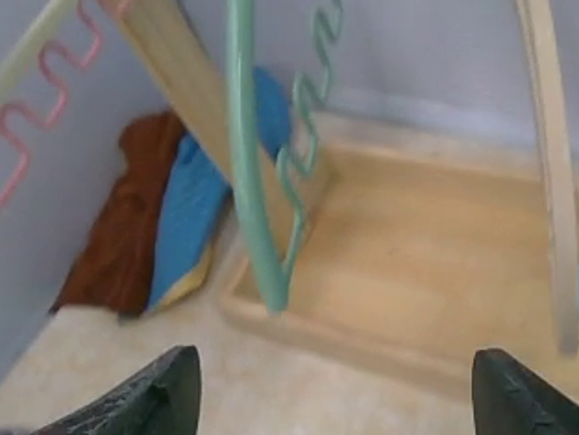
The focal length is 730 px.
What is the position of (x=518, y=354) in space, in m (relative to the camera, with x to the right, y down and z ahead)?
(0.213, 0.127, 0.651)

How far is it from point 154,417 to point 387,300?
0.643m

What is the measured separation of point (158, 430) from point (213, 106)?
1.803 feet

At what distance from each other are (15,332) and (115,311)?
0.144 meters

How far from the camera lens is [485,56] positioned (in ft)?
2.602

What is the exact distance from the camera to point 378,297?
74.4 centimetres

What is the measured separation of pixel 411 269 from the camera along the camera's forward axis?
2.466 ft

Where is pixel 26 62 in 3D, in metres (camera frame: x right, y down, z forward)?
(-0.149, -0.088, 0.434)

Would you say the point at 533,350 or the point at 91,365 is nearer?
the point at 533,350

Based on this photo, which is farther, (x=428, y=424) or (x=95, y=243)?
(x=95, y=243)

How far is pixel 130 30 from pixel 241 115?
11.55 inches

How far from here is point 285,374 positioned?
2.387ft

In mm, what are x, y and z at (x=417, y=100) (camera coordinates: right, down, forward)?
(161, -145, 907)

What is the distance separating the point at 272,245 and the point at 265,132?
0.603 m

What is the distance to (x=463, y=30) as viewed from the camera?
784 millimetres

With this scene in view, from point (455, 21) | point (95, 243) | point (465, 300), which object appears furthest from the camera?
point (95, 243)

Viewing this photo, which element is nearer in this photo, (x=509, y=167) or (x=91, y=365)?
(x=509, y=167)

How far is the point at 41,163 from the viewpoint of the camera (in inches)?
35.15

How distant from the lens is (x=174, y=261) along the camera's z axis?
0.819 meters

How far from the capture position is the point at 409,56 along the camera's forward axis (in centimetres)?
85.6

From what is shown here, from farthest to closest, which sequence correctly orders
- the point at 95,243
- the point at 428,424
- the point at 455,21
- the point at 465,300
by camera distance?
the point at 95,243
the point at 455,21
the point at 465,300
the point at 428,424

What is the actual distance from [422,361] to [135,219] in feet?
1.421

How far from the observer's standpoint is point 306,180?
83.9 cm
